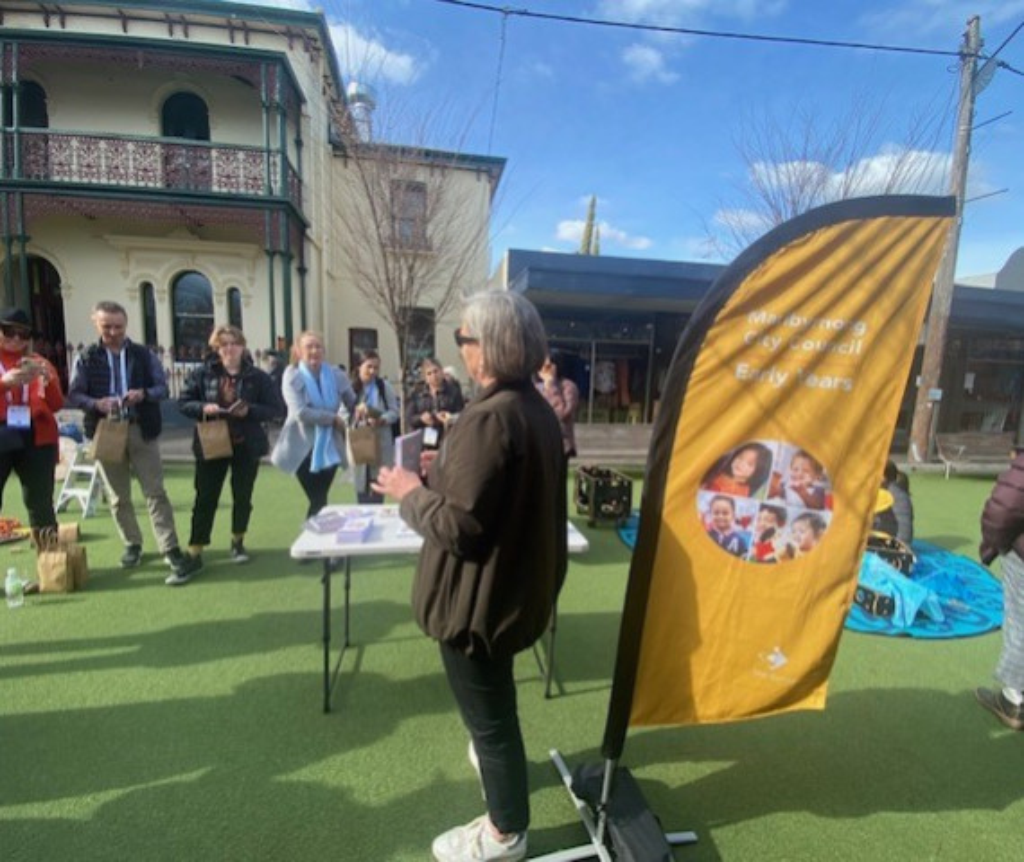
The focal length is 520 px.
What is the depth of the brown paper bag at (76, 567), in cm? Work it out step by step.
Endpoints: (75, 543), (81, 589)
True size ≈ 32.6 cm
Apparent size = sqrt((81 - 75)^2 + (589 - 543)^2) = 46 px
Distance = focal length * true size / apparent size = 520 * 32.6 / 46 = 368.5 cm
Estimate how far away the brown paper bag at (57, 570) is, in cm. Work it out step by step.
Endpoints: (57, 547), (57, 593)
True size ≈ 31.4 cm
Apparent size = 593 - 547 = 46 px
Distance = focal length * true size / apparent size = 520 * 31.4 / 46 = 355.0 cm
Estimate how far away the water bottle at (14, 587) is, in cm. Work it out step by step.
Endpoints: (14, 567), (14, 608)
True size ≈ 26.4 cm
Apparent size = 608 - 567 = 41 px
Distance = focal length * true size / apparent size = 520 * 26.4 / 41 = 334.8 cm
